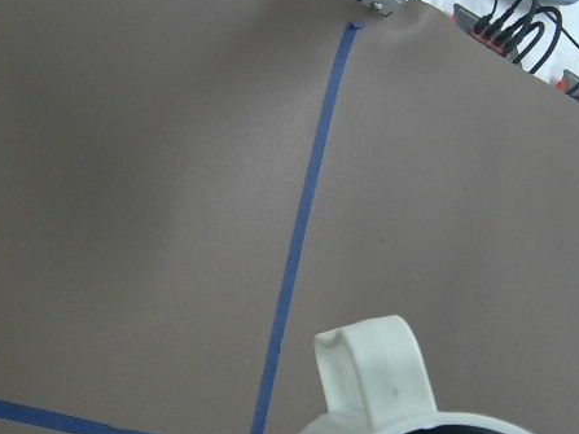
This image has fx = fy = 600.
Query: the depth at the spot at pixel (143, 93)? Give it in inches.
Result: 16.2 inches
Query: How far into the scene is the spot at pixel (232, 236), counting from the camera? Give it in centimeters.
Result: 42.5 centimeters
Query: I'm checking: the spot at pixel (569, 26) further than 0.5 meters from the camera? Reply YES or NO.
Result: YES
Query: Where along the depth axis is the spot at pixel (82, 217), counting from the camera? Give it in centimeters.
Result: 37.9 centimeters
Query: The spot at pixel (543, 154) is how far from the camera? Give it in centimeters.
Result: 58.8 centimeters
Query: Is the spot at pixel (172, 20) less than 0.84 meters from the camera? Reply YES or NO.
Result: YES
